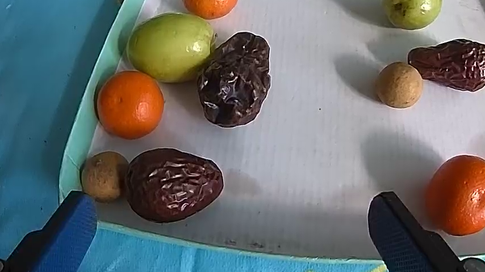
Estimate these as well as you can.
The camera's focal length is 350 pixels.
(1) Check whether the width of the wrinkled brown date located at (170, 183) is under 9 cm. Answer yes or no.
Solution: yes
(2) Estimate depth: the tray. Round it.
Solution: That's 17 cm.
(3) how far away is the orange located at (463, 190) from the camera in this shot
Round it.
Solution: I'd say 13 cm.
